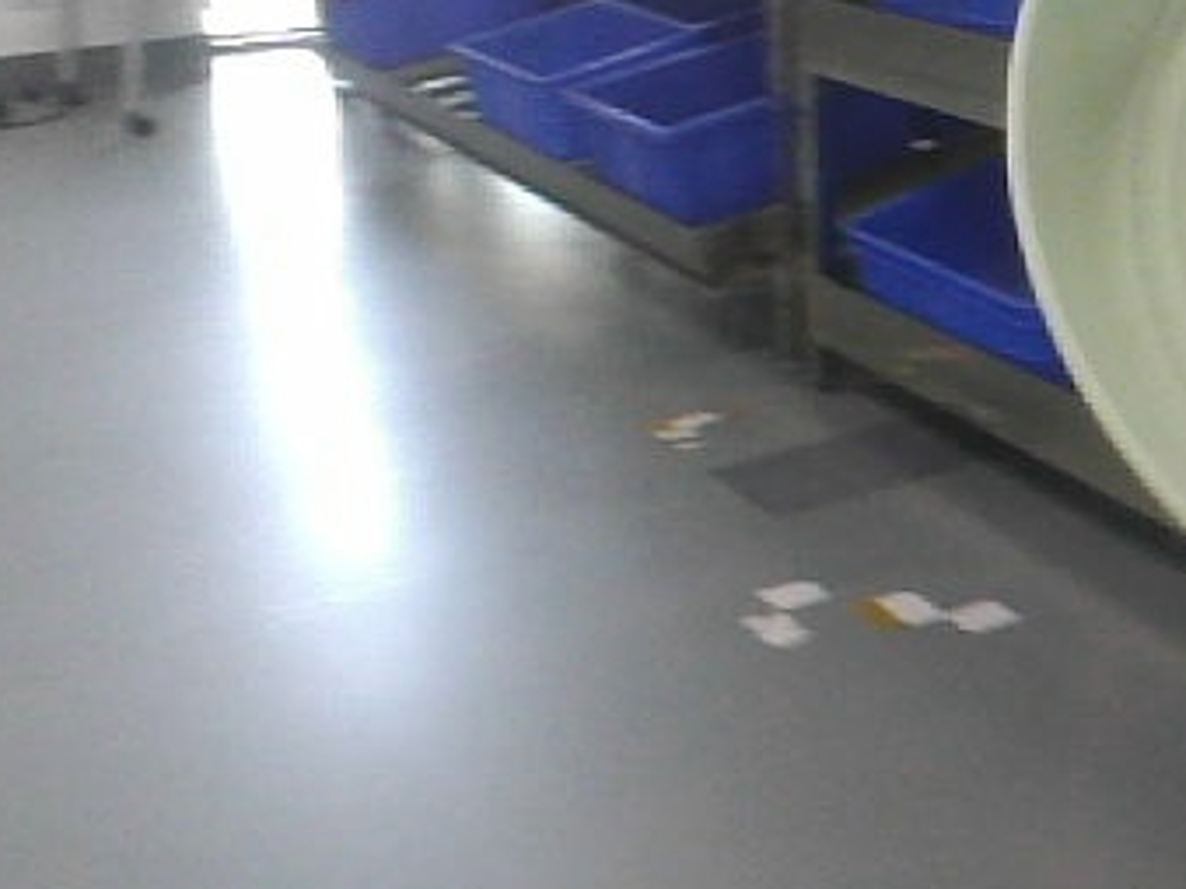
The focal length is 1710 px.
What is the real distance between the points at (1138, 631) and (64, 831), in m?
1.112
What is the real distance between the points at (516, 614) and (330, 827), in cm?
41.5
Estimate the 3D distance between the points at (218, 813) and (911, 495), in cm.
101.3
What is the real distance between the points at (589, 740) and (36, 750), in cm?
56.2
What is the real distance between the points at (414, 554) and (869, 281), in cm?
70.5
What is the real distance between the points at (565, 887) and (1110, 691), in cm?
62.9
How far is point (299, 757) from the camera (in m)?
1.722
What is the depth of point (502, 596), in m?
2.008
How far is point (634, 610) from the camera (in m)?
1.969
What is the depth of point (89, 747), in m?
1.759
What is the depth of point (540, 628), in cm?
193.3
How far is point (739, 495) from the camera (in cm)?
225.4
